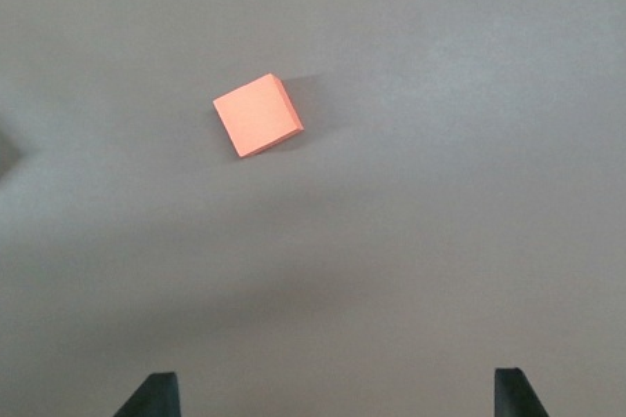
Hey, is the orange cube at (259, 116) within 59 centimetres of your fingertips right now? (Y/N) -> Y
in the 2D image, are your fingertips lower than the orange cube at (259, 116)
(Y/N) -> Y
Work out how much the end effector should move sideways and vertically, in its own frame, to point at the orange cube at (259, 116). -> left 9.6 centimetres; up 8.1 centimetres
